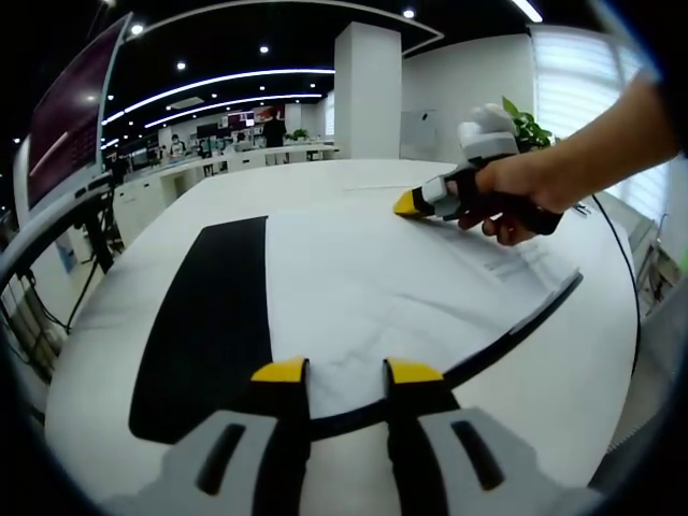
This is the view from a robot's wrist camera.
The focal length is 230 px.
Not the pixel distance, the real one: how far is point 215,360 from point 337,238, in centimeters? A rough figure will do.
I get 18 centimeters.
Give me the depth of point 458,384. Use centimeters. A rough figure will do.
Somewhere near 11 centimeters.
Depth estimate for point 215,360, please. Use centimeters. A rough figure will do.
12 centimeters.
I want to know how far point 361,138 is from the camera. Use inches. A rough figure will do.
100 inches, roughly.
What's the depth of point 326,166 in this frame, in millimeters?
Point 326,166 sits about 828 millimeters away.
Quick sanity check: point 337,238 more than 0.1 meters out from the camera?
yep
